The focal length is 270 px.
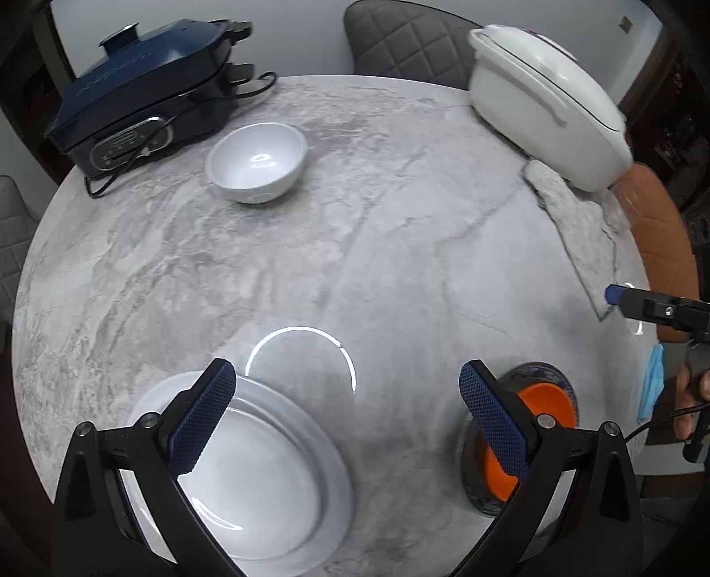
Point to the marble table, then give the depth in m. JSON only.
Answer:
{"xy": [377, 248], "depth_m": 0.278}

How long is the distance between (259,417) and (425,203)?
0.283 m

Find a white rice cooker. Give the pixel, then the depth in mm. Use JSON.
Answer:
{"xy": [546, 100], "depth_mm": 234}

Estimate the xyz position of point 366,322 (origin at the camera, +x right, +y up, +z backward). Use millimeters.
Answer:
(18, -34, -250)

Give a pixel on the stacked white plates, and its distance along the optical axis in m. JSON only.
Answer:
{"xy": [266, 479], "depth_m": 0.191}

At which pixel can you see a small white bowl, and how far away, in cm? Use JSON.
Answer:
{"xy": [257, 162], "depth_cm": 29.0}

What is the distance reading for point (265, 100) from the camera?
1.225 ft

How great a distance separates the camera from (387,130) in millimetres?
353

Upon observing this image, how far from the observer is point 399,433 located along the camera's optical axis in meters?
0.214

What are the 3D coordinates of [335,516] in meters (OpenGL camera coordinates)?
(-0.009, -0.191, -0.165)

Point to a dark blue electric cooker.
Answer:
[141, 98]

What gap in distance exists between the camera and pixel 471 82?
344 mm

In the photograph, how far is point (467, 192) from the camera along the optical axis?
0.319 m

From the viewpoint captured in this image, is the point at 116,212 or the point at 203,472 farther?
the point at 116,212

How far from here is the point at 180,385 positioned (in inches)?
7.55

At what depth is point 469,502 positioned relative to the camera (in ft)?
0.613

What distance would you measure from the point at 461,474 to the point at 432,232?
25.5cm

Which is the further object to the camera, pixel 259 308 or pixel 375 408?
pixel 259 308

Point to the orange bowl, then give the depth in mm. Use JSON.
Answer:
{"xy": [547, 401], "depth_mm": 185}

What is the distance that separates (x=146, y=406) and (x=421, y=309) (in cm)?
27.9

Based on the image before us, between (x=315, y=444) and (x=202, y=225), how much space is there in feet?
0.835

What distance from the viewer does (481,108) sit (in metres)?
0.355

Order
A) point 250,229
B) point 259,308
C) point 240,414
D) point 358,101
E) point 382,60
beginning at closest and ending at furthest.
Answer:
point 240,414 < point 259,308 < point 250,229 < point 358,101 < point 382,60
